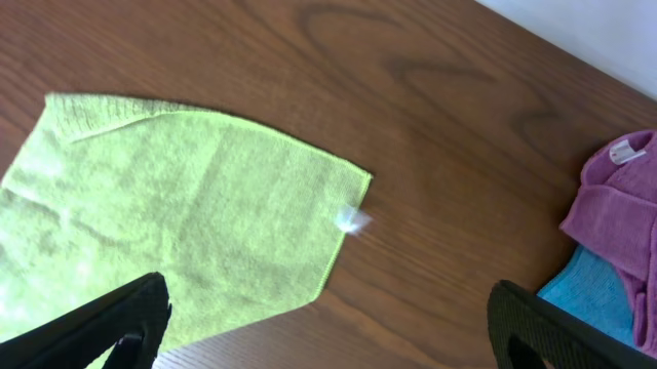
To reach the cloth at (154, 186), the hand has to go left.
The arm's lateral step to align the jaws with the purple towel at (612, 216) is twenty-seven centimetres to the right.
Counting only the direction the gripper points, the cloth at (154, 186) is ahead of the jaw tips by twenty-one centimetres.
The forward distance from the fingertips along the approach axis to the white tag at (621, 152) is twenty-three centimetres.
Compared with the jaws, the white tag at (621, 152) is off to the right.
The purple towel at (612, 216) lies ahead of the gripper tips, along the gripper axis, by twenty centimetres.
